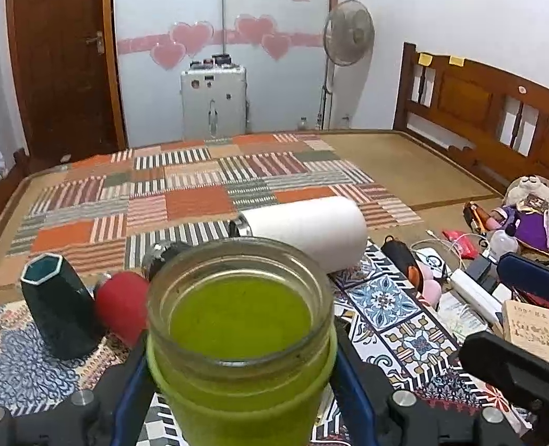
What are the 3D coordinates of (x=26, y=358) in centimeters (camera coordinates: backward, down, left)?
(-23.1, 13.3, 25.0)

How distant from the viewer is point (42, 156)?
7.227 ft

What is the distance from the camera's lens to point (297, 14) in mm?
1876

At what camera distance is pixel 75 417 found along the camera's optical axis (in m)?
0.056

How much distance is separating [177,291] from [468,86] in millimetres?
1540

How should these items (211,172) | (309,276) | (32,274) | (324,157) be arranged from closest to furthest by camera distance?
(309,276), (32,274), (211,172), (324,157)

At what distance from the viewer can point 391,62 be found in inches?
63.76

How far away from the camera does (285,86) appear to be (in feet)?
7.007

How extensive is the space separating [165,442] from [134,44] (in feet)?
6.875

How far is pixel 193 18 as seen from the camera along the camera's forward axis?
168.7cm

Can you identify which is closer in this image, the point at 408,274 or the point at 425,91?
the point at 408,274

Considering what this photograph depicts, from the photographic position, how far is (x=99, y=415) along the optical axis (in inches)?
2.43

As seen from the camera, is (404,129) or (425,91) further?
(404,129)

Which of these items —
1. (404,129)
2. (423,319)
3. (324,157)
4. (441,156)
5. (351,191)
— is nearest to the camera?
(423,319)

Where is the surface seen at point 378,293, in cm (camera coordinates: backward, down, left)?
(-34.0, 7.7, -11.7)

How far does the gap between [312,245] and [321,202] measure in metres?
0.053

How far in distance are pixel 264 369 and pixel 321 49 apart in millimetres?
2409

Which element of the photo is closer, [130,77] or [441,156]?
[441,156]

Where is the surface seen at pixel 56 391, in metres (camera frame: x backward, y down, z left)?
(-0.208, 0.149, 0.194)

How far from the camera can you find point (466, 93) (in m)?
1.181

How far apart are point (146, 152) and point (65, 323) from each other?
3.581ft

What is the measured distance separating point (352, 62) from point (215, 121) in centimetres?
88.9

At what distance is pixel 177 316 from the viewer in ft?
0.282
